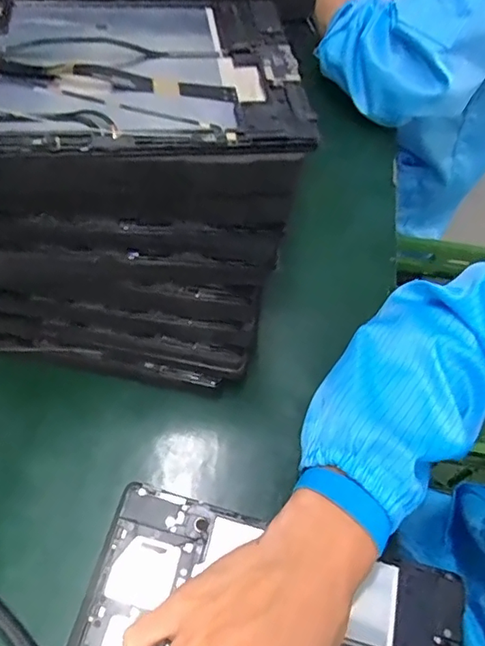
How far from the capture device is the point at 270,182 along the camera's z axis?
1.004ft

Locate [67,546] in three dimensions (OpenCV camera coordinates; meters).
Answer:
(-0.133, 0.171, 0.374)

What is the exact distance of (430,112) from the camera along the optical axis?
0.607m

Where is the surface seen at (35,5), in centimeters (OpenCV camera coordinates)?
(-13.5, -20.4, 34.2)

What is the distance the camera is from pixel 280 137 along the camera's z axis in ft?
0.962

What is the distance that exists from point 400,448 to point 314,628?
11.4 cm

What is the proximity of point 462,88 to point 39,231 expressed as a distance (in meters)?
0.482

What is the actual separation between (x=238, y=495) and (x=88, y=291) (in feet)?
0.648

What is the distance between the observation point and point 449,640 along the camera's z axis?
1.099 ft

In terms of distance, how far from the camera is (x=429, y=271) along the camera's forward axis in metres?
0.994

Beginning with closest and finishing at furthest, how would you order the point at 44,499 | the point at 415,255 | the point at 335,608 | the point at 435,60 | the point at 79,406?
the point at 335,608 → the point at 44,499 → the point at 79,406 → the point at 435,60 → the point at 415,255

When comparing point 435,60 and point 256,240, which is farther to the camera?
point 435,60

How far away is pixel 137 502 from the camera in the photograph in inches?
14.31

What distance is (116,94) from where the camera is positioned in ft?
0.992

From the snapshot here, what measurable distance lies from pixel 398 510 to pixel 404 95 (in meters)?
0.461

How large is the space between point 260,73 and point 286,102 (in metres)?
0.033

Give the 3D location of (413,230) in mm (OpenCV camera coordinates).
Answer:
(300, -160, 965)

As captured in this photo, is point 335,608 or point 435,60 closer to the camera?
point 335,608

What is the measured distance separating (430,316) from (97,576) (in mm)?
303

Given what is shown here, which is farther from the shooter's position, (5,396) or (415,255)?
(415,255)

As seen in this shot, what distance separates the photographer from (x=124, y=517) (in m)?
0.357

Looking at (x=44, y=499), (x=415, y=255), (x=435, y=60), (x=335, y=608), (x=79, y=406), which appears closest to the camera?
(x=335, y=608)

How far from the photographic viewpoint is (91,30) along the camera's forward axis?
0.333 m
